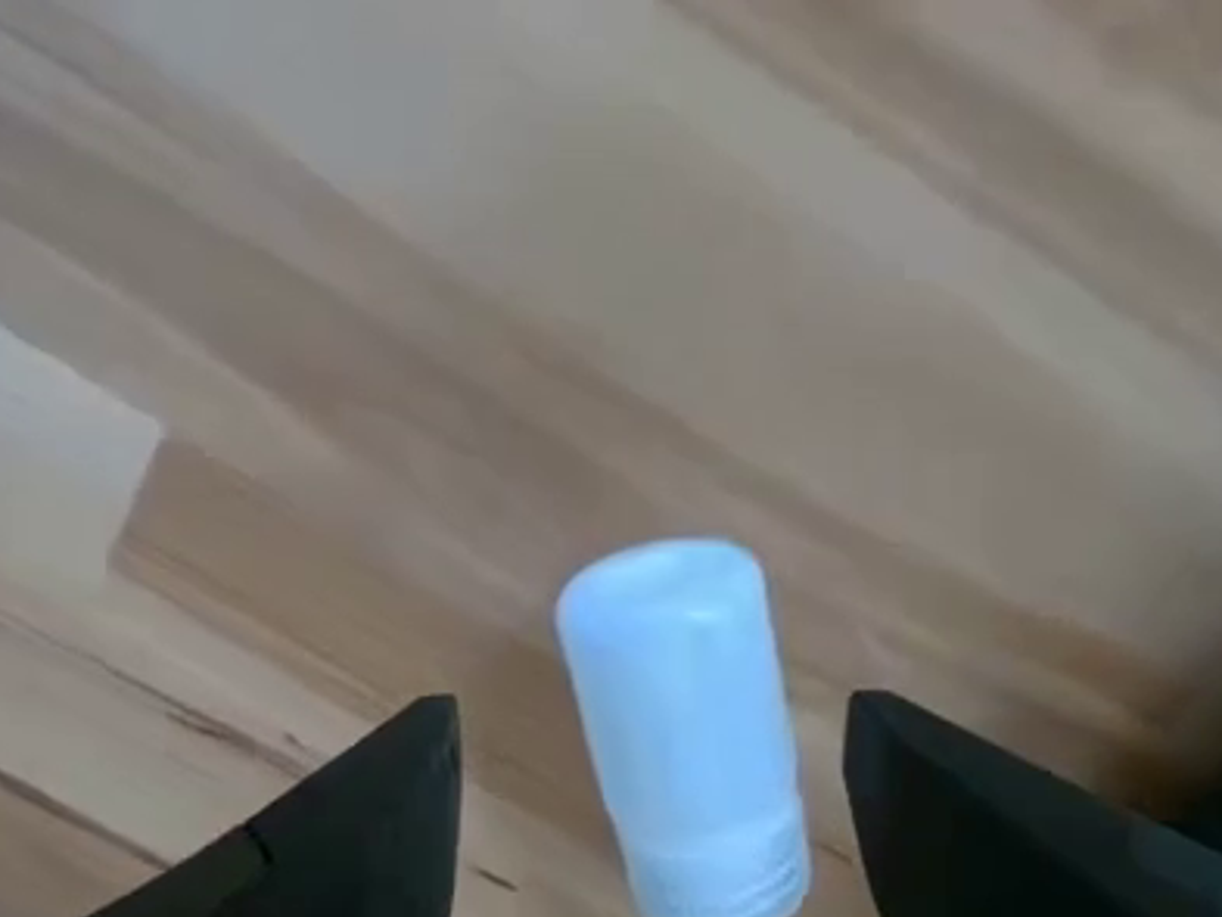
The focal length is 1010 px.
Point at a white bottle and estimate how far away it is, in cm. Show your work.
Location: (666, 626)
Endpoints: (595, 760), (790, 724)
Span in pixels = √((790 − 595)² + (760 − 724)²) = 198 px
Real span ≈ 3.3 cm
Depth = focal length × real span / span in pixels = 1010 × 3.3 / 198 = 16.8 cm
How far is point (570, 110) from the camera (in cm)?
15.4
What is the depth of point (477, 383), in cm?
17.1
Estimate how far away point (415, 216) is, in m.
0.162
